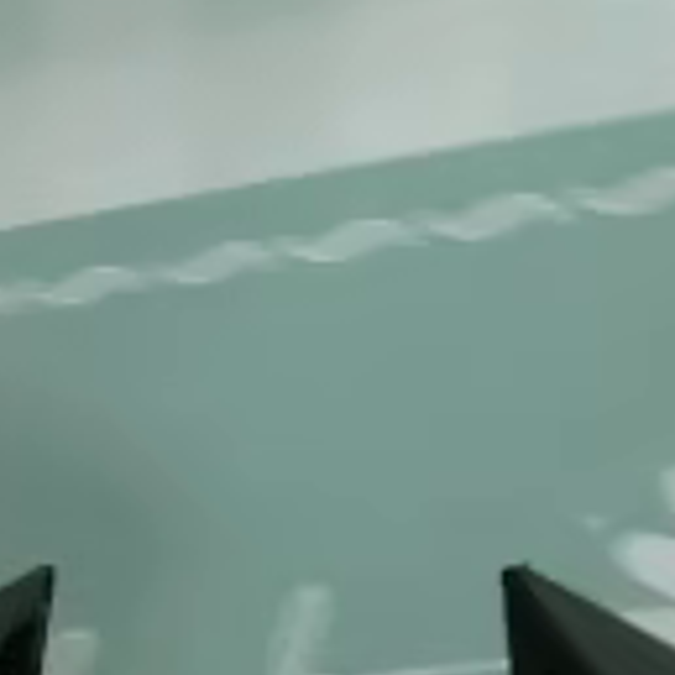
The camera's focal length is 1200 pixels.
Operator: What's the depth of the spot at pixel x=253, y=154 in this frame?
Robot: Roughly 31.3 cm.
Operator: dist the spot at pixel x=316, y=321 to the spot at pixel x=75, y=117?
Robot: Roughly 8.6 cm.
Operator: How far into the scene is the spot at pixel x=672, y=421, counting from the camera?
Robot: Roughly 29.7 cm.
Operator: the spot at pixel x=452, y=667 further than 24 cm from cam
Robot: Yes.
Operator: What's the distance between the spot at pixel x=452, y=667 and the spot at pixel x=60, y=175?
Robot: Roughly 16.7 cm.
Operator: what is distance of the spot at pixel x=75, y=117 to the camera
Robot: Roughly 32.2 cm.
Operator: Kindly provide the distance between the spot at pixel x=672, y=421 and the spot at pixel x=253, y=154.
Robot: Roughly 12.5 cm.
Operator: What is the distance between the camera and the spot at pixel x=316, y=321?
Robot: Roughly 31.2 cm.
